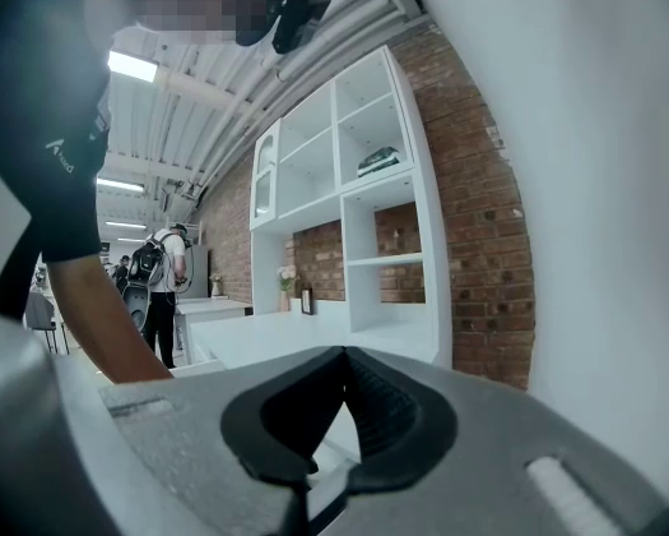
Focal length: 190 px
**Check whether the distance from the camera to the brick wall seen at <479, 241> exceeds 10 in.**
Yes

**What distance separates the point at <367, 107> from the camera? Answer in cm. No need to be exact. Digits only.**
60

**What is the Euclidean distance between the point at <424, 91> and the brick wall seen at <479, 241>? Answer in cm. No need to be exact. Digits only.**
86

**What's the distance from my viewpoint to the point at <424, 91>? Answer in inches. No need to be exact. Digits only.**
28

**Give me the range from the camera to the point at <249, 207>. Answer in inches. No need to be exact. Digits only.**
77

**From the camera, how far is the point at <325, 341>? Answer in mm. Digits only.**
686

